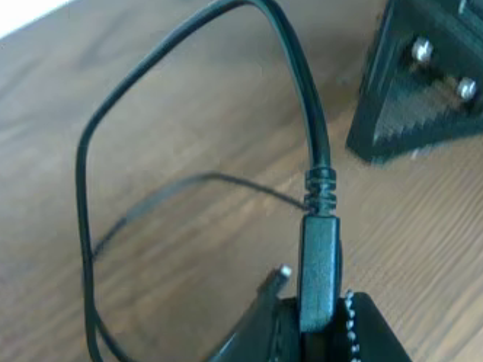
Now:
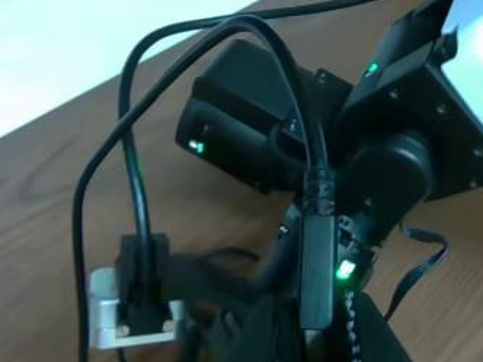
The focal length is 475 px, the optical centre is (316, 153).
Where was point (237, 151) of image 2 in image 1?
moved
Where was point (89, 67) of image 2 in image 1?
out of view
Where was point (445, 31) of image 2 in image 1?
moved
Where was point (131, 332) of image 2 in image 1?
moved
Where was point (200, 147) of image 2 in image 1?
moved
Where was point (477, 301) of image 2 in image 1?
out of view
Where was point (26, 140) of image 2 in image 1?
out of view
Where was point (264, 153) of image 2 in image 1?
moved
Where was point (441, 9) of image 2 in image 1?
moved
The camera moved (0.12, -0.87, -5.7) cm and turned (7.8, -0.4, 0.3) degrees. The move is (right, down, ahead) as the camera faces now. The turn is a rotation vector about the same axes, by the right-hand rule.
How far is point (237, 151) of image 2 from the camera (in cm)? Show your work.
Same point in image 1: it moved, so can't triangulate
Estimated depth ≈ 24.5 cm
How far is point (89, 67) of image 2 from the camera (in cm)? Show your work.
Same point in image 1: out of view, so can't triangulate
Estimated depth ≈ 57.4 cm
